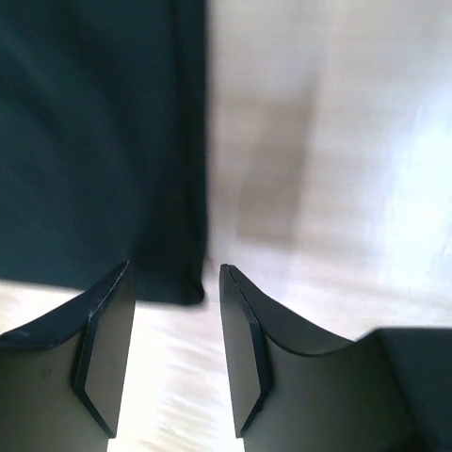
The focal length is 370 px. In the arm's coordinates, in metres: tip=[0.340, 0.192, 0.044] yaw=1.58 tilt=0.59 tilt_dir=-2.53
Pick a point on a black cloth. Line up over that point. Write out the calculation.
Black cloth: pixel (54, 112)
Spot straight below the gripper: (186, 255)
Error right in the image ≈ -0.059 m
Error up in the image ≈ 0.058 m
Image right, in the arm's axes = (cos(yaw), sin(yaw)) = (cos(1.58), sin(1.58)) = (-0.009, 1.000)
Image up, in the arm's axes = (-sin(yaw), cos(yaw)) = (-1.000, -0.009)
Move = error right × image right + error up × image up = -0.059 × (-0.009, 1.000) + 0.058 × (-1.000, -0.009) = (-0.057, -0.060) m
Goal = tip + move = (0.340, 0.192) + (-0.057, -0.060) = (0.283, 0.132) m
Distance to move = √((-0.057)² + (-0.060)²) = 0.083 m
Lined up before moving (within 0.02 m)? 0.083 ≥ 0.02, so no
